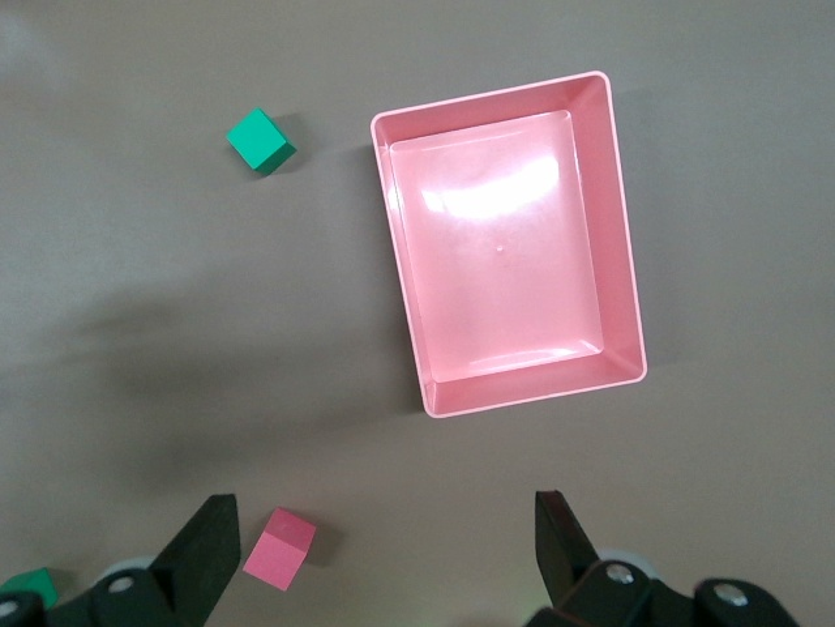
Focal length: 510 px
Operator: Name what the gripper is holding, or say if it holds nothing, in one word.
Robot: Nothing
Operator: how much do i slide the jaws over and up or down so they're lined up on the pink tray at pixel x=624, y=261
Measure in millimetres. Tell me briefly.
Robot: Shift it 227 mm right and 73 mm up.
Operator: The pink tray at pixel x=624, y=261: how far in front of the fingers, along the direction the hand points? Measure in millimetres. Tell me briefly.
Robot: Looks like 372 mm.
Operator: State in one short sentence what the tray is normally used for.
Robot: It is used for holding or sorting small items.
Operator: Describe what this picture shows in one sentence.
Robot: An empty pink rectangular tray sits on a plain grey surface with green and pink blocks around it, and two black gripper fingers reach in from the bottom edge.
